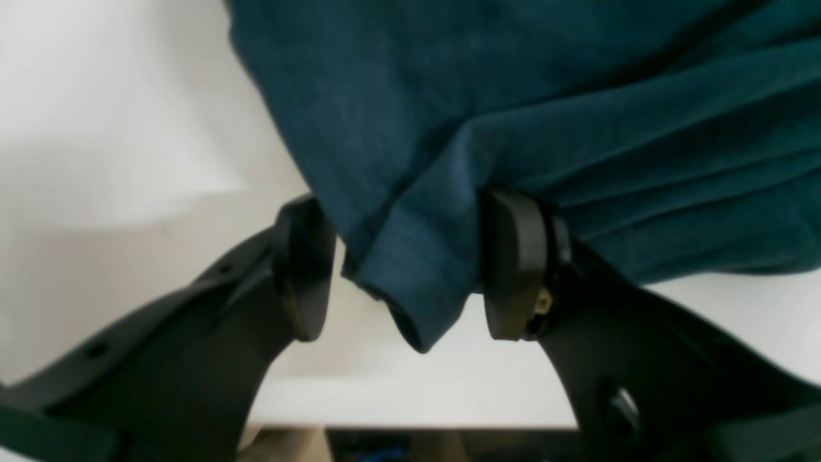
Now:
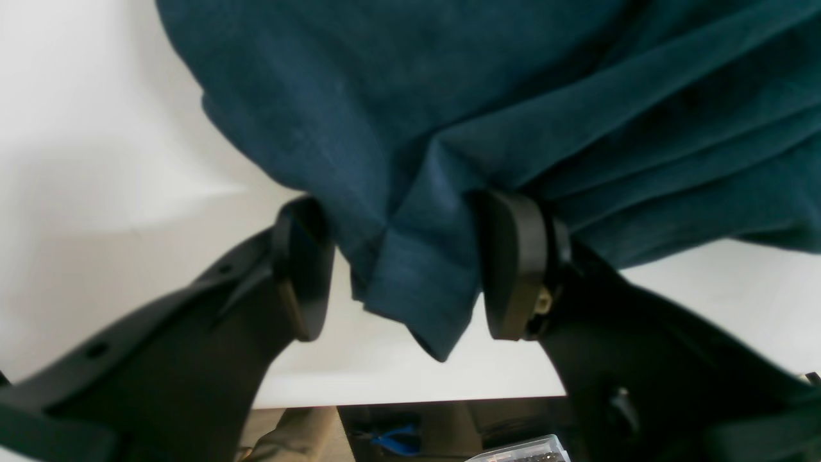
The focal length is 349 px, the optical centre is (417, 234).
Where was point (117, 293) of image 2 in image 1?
[112, 294]
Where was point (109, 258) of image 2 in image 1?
[107, 256]
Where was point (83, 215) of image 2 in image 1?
[84, 208]
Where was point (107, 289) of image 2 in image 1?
[101, 289]
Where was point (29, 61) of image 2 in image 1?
[44, 41]
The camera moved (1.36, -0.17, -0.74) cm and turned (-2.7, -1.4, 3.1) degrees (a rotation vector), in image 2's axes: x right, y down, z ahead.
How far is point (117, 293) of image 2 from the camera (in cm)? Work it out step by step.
In image 1: (112, 294)
Lens distortion: small
Corrected for the turn = (112, 294) rotated by (2.7, 1.4, -3.1) degrees = (132, 292)
Shift in x = 132 - 117 = 15 px
Pixels from centre = 132 - 417 = -285 px
Depth = (focal length * move right - pixels from centre * move ahead) / shift = (349 * 1.36 - (-285) * (-0.74)) / 15 = (474.64 - 210.9) / 15 = 263.74 / 15 = 17.6 cm
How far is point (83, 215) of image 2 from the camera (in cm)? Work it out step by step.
In image 1: (84, 208)
Lens distortion: small
Corrected for the turn = (84, 208) rotated by (2.7, 1.4, -3.1) degrees = (98, 210)
Shift in x = 98 - 83 = 15 px
Pixels from centre = 98 - 417 = -319 px
Depth = (focal length * move right - pixels from centre * move ahead) / shift = (349 * 1.36 - (-319) * (-0.74)) / 15 = (474.64 - 236.06) / 15 = 238.58 / 15 = 15.9 cm
